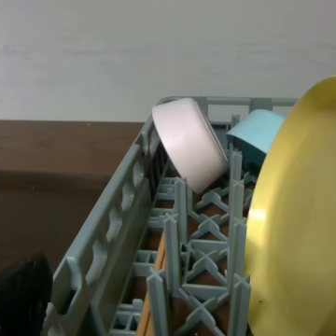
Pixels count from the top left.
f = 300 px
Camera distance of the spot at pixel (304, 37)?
Around 48.9 centimetres

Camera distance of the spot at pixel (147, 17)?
Around 51.4 centimetres

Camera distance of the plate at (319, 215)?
Around 21.3 centimetres

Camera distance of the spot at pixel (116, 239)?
Around 25.9 centimetres

